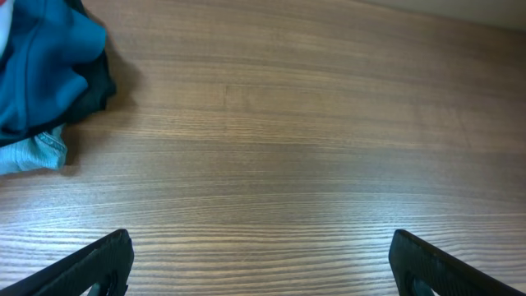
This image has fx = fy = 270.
Prompt: How far to the left or right of where the gripper is pointing is the blue cloth at (39, 152)? Answer in a sentence.
Response: It comes to 0.248 metres to the left.

Prompt: What is the forward (approach-axis) distance from the jaw tips to the blue cloth at (39, 152)? Answer in a sentence.
Response: The blue cloth at (39, 152) is 0.189 metres ahead.

